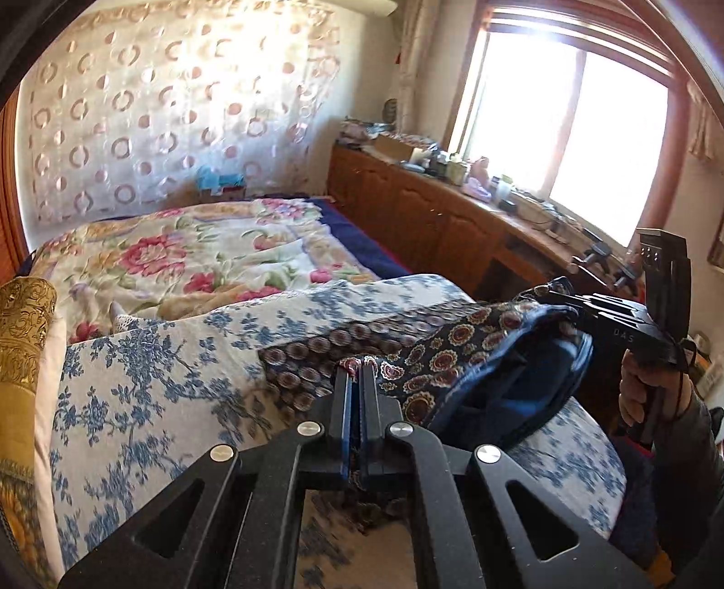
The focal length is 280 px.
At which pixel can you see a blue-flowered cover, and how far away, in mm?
(158,386), 183 mm

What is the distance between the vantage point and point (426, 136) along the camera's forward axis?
1721 millimetres

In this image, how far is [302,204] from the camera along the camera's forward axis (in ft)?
4.270

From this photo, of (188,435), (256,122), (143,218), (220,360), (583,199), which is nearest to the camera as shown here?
(188,435)

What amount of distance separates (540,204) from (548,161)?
1.010ft

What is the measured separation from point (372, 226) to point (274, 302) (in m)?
1.577

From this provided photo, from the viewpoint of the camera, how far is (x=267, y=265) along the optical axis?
0.823 m

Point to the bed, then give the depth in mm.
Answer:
(135, 364), 191 mm

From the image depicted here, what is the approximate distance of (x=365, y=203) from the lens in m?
1.811

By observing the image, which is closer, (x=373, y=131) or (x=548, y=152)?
(x=548, y=152)

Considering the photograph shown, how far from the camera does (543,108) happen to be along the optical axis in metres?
1.108

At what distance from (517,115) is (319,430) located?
190.2 centimetres

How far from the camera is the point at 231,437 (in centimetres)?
17.4

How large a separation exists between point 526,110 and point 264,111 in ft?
5.409

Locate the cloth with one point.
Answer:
(435, 359)

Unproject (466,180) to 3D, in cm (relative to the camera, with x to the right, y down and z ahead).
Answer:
(59.5, -65.2, 143.1)

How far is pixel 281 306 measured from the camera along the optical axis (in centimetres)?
30.4

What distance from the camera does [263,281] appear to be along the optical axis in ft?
2.446

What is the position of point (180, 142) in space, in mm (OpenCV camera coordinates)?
(-1125, -969, 1284)

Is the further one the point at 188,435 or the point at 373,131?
the point at 373,131
